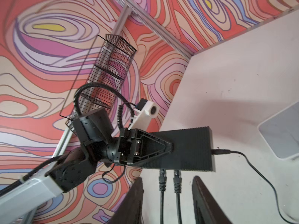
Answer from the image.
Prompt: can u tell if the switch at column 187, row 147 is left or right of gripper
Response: Right!

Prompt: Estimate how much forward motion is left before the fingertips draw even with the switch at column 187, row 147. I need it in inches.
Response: 4.1 in from the fingertips.

